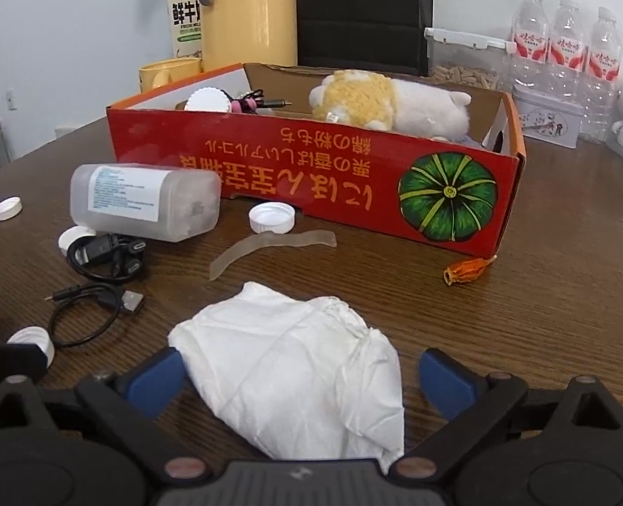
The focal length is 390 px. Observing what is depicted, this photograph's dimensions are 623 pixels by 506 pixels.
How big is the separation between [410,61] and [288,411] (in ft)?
1.752

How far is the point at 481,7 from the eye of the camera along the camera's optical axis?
0.507m

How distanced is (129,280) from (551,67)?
61.2 cm

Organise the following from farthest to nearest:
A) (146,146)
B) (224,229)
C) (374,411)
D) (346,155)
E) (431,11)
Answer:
(431,11) > (146,146) > (224,229) > (346,155) > (374,411)

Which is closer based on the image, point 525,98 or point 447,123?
point 447,123

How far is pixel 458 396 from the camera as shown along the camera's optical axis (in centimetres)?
10.2

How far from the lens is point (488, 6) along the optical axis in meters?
0.501

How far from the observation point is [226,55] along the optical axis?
0.474 m

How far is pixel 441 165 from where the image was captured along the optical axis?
0.688ft

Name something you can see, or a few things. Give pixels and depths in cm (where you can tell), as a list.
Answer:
- clear jar (144,202)
- red box (329,180): 24.8 cm
- crumpled white tissue (297,370): 12.5 cm

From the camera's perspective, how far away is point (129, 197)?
205mm

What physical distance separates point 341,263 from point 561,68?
20.24 inches

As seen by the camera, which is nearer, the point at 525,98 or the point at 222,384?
the point at 222,384

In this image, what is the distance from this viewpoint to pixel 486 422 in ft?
0.222

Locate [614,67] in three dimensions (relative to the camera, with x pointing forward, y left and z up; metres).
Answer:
(0.410, -0.457, 0.281)

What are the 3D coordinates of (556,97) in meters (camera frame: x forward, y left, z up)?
(0.449, -0.349, 0.223)

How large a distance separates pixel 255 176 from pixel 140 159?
117 millimetres

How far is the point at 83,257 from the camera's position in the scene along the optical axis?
0.219 m
